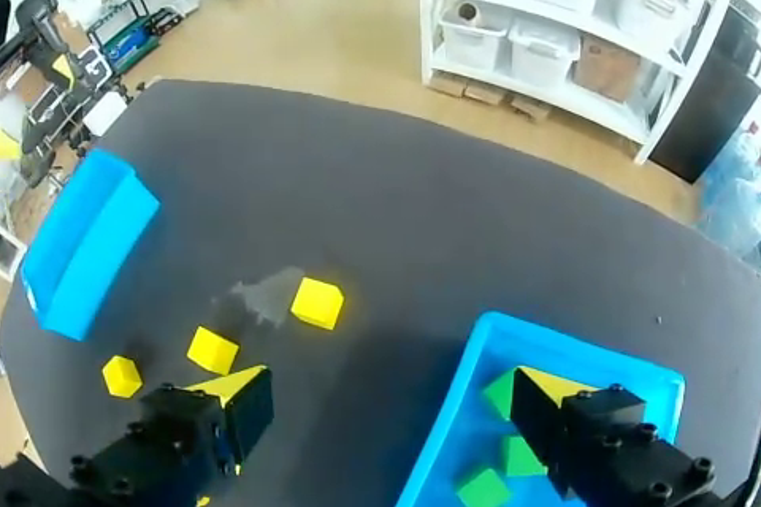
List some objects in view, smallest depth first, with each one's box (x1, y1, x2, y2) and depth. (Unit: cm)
1. green cube: [503, 436, 547, 477]; 18.4 cm
2. green cube: [482, 369, 515, 421]; 21.7 cm
3. yellow cube: [187, 326, 239, 375]; 23.6 cm
4. yellow cube: [290, 277, 344, 330]; 25.2 cm
5. white plastic storage box: [509, 17, 580, 87]; 105.9 cm
6. brown cardboard box: [574, 33, 641, 101]; 106.4 cm
7. white plastic storage box: [441, 2, 511, 71]; 117.5 cm
8. brown cardboard box: [465, 81, 507, 106]; 136.9 cm
9. brown cardboard box: [428, 71, 468, 97]; 140.8 cm

